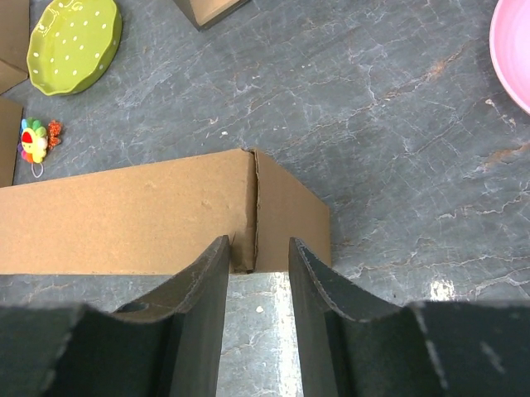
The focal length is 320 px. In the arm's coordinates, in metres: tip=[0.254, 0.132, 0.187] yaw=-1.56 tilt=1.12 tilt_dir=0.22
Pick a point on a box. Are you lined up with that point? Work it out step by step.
Box: at (142, 219)
Going straight down, the gripper lands at: (262, 244)
Gap right in the picture ≈ -0.067 m
Gap up in the picture ≈ 0.016 m
Picture right, in the arm's axes = (cos(yaw), sin(yaw)) = (cos(-1.56), sin(-1.56)) = (0.011, -1.000)
Picture up, in the arm's axes = (-sin(yaw), cos(yaw)) = (1.000, 0.011)
Move = gap right × picture right + gap up × picture up = -0.067 × (0.011, -1.000) + 0.016 × (1.000, 0.011) = (0.015, 0.067) m
Goal = tip + move = (0.254, 0.132) + (0.015, 0.067) = (0.269, 0.199) m
Distance to move = √(0.015² + 0.067²) = 0.069 m
Lined up (within 0.02 m)? 0.069 ≥ 0.02, so no
